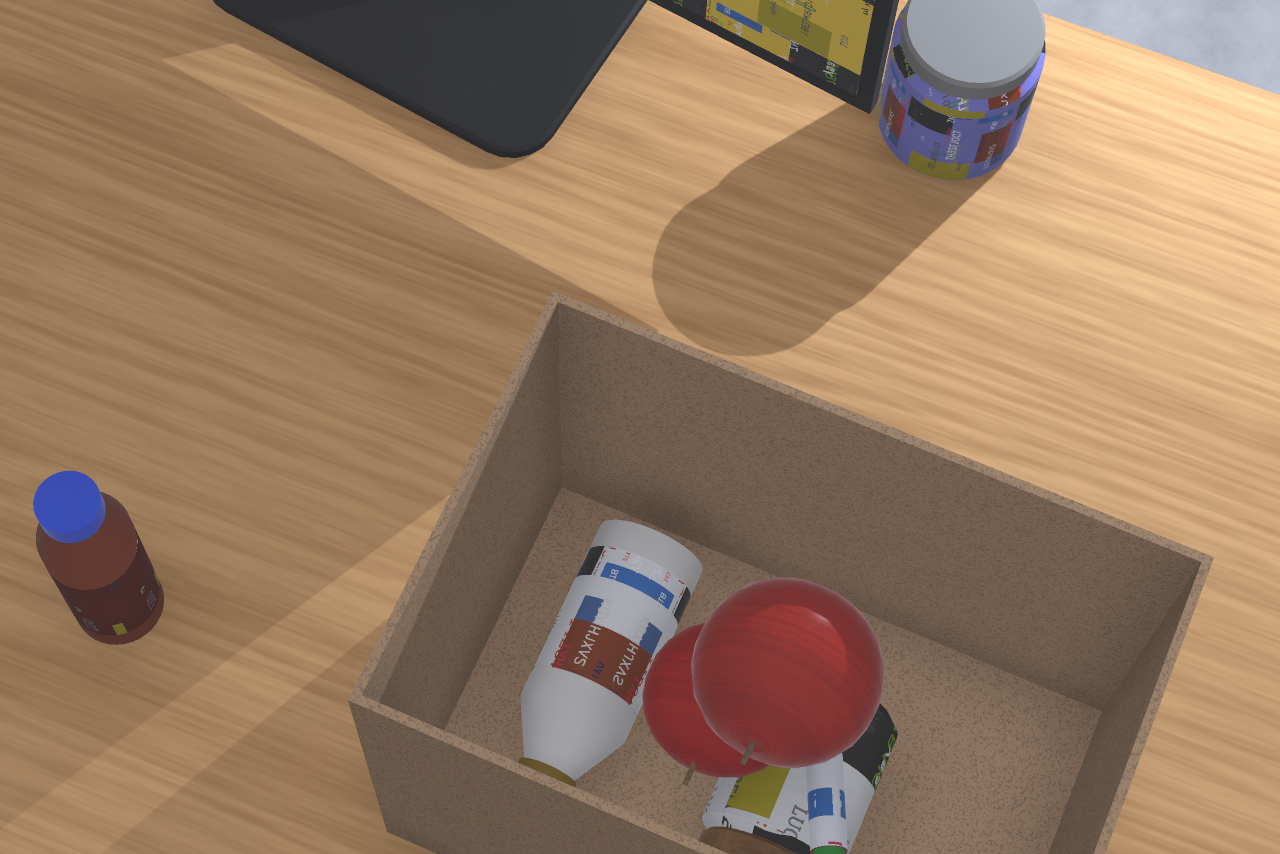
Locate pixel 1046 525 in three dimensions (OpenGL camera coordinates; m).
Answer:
(0.173, -0.042, -1.076)

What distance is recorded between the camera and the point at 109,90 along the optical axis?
1370 millimetres

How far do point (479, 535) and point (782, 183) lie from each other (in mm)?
331

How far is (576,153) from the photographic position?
53.60 inches

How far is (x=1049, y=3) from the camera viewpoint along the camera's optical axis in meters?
2.426

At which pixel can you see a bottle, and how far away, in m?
(604, 648), 1.193 m

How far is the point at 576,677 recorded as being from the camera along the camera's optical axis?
1.187 m

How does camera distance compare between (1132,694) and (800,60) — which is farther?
(800,60)

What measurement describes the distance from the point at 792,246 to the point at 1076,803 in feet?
1.125

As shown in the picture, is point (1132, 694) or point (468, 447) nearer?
point (1132, 694)

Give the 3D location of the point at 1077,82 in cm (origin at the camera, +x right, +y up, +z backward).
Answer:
(24.0, 18.9, -138.5)

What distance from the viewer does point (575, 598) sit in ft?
3.977

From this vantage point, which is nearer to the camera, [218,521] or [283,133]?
[218,521]

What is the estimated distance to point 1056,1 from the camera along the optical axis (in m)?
2.427

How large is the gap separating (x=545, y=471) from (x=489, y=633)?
0.090 m

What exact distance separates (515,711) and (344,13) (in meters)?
0.406

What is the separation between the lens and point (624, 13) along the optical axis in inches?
54.51

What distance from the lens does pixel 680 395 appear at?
111.7 centimetres
